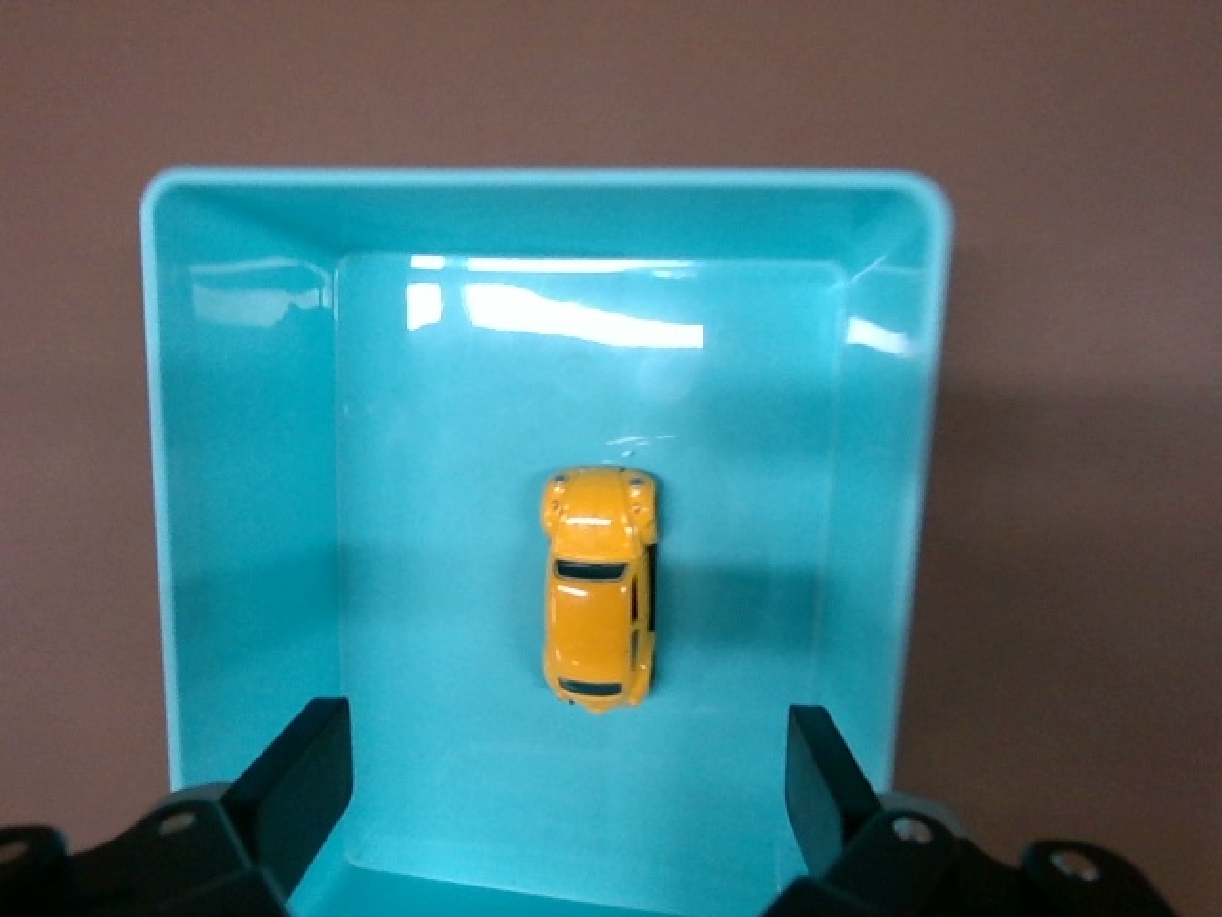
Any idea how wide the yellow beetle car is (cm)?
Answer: 4.4
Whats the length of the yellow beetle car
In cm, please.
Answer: 10.3
